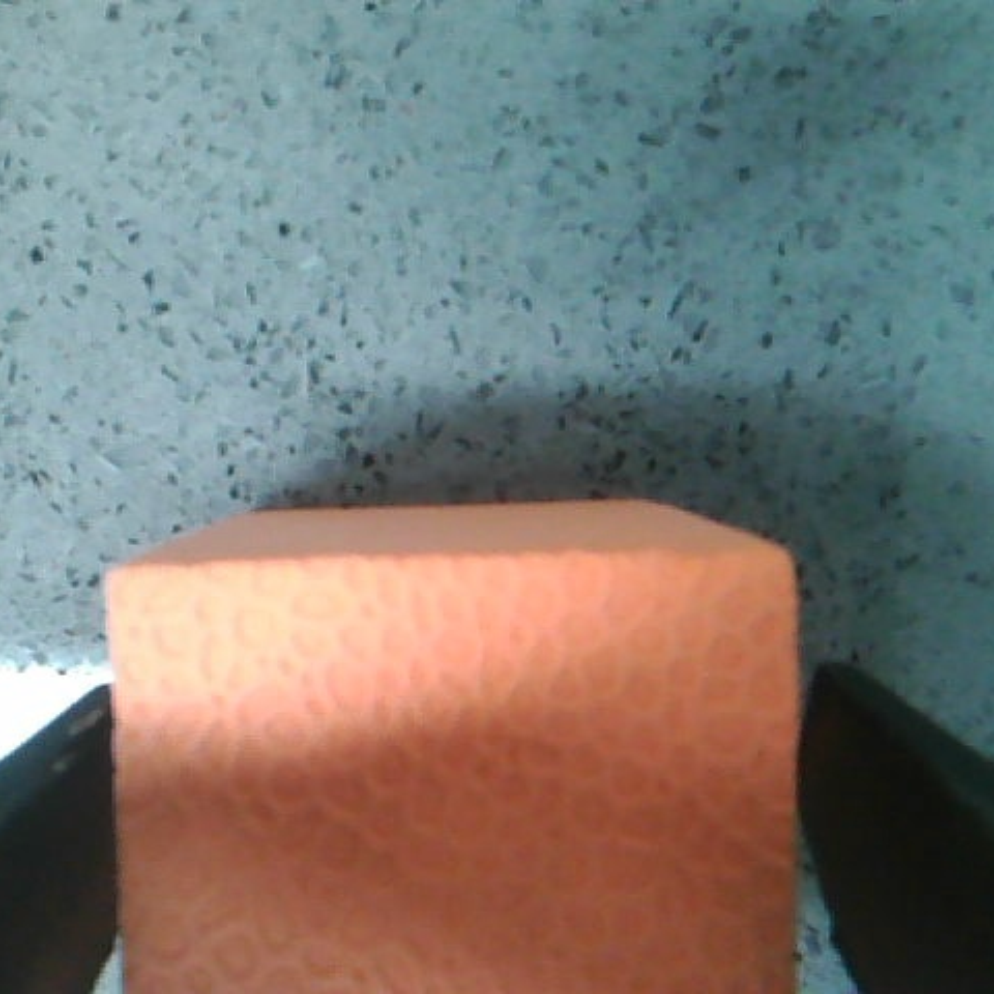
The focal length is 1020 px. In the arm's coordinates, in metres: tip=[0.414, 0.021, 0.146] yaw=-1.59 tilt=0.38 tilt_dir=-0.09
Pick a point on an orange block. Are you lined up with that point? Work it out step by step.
Orange block: pixel (446, 750)
Where the gripper would land: (495, 753)
Offset right in the picture ~ -0.005 m
Offset up in the picture ~ 0.007 m
Picture right, in the arm's axes = (cos(yaw), sin(yaw)) = (cos(-1.59), sin(-1.59)) = (-0.019, -1.000)
Picture up, in the arm's axes = (-sin(yaw), cos(yaw)) = (1.000, -0.019)
Move = offset right * picture right + offset up * picture up = -0.005 * (-0.019, -1.000) + 0.007 * (1.000, -0.019) = (0.007, 0.005) m
Target = tip + move = (0.414, 0.021) + (0.007, 0.005) = (0.421, 0.026) m
Length of the move = sqrt(0.007**2 + 0.005**2) = 0.009 m
Lined up (within 0.02 m)? 0.009 < 0.02, so yes
